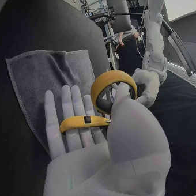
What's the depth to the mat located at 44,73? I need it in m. 0.142 m from the camera.
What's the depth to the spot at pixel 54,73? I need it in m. 0.166 m from the camera.
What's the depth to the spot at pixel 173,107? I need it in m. 0.760 m from the camera.
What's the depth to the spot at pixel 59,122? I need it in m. 0.163 m from the camera.
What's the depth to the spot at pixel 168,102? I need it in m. 0.879 m from the camera.
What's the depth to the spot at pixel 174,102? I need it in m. 0.803 m from the camera.
